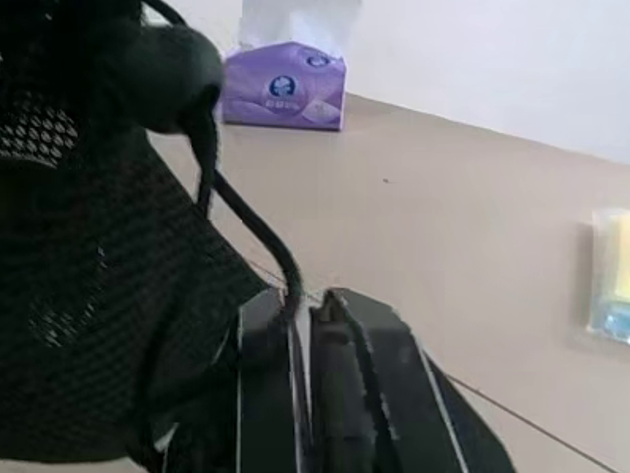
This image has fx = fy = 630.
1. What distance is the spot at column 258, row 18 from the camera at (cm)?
62.2 cm.
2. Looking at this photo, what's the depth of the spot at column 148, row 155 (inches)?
4.5 in.
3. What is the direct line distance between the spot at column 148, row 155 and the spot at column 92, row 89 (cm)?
1.6 cm.
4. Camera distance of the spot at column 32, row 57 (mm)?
123 mm.
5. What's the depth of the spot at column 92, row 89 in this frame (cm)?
10.5 cm.
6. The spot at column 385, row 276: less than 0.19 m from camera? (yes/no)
No.
